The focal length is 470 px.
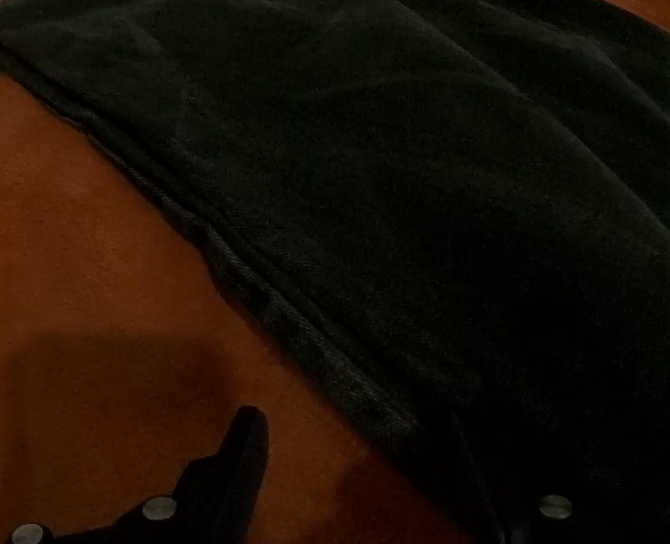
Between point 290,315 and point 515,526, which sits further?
point 290,315

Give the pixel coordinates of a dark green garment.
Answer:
(473,207)

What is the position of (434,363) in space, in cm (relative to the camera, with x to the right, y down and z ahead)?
(2.3, 2.1, 10.4)

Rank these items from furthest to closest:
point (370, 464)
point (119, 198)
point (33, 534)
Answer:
point (119, 198)
point (370, 464)
point (33, 534)

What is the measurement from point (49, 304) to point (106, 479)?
6.3 centimetres

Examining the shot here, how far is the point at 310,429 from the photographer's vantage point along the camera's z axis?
0.11 meters

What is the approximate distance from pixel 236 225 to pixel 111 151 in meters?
0.07

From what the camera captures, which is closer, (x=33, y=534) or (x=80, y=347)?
(x=33, y=534)

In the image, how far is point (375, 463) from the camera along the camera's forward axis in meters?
0.11

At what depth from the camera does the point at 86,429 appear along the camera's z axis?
0.378 feet

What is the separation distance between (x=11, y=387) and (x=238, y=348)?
82 mm

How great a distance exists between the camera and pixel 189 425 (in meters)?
0.12

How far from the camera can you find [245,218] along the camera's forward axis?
0.13m

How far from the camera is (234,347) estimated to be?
0.12m

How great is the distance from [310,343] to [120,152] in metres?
0.11

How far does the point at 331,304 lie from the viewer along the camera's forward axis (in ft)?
0.38

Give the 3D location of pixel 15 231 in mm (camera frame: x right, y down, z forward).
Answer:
(-127, -18, 154)

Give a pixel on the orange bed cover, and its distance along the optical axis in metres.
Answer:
(18, 275), 0.144 metres

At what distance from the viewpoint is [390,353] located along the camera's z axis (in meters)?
0.11
